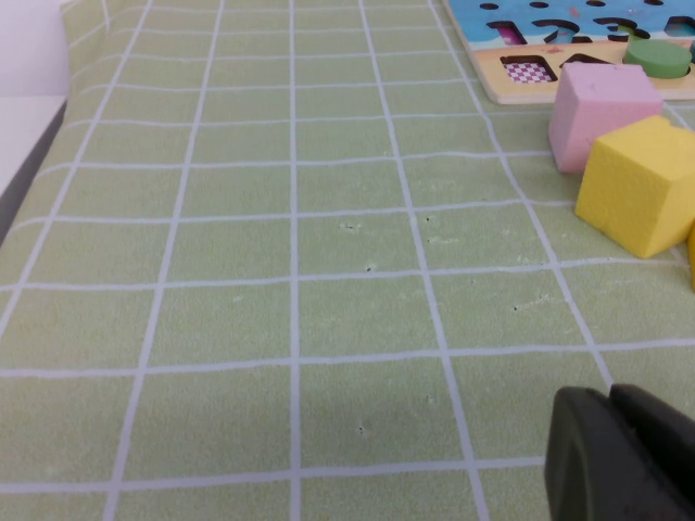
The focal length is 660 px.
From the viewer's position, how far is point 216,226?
0.274 metres

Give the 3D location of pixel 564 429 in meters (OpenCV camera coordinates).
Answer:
(0.034, 0.026, 0.107)

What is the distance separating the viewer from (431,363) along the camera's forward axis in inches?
8.45

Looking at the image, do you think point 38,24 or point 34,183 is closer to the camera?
point 34,183

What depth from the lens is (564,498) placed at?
10.5cm

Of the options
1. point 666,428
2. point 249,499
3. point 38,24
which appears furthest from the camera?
point 38,24

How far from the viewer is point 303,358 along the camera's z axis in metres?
0.217

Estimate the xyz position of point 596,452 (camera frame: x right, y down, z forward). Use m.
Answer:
(0.033, 0.025, 0.090)

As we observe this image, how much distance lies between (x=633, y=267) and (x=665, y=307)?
0.022 metres

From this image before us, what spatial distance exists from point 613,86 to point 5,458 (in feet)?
0.876

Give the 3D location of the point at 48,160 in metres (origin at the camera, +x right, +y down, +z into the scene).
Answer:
(-0.143, -0.051, 0.316)

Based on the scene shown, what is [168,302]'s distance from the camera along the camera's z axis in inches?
9.37

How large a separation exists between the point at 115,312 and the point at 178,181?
0.086 m

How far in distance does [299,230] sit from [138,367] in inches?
3.49

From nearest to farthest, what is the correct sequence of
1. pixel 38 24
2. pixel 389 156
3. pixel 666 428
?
pixel 666 428 → pixel 389 156 → pixel 38 24

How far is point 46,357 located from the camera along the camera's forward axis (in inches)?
8.51

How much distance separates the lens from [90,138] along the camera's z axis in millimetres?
327

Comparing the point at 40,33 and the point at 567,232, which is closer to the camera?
the point at 567,232

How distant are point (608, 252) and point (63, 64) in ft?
1.657

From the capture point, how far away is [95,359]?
0.216 metres

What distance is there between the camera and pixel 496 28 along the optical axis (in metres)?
0.440

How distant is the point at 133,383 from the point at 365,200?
12.8 centimetres

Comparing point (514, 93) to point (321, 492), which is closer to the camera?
point (321, 492)
